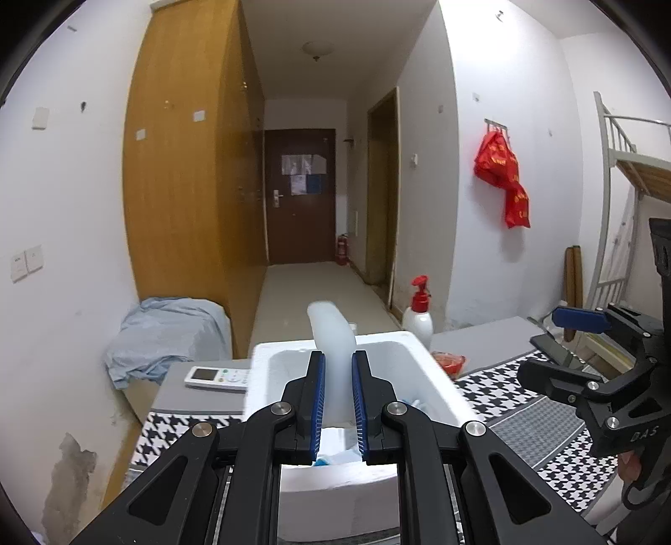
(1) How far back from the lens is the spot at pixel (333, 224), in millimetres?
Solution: ~3805 mm
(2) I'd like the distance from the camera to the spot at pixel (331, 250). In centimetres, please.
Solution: ~394.5 cm
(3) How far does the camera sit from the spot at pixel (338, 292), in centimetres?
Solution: ~284.1 cm
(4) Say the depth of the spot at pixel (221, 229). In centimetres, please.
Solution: ~123.3 cm
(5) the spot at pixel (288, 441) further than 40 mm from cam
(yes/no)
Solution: yes
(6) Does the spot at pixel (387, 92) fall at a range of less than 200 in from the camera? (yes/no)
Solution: yes
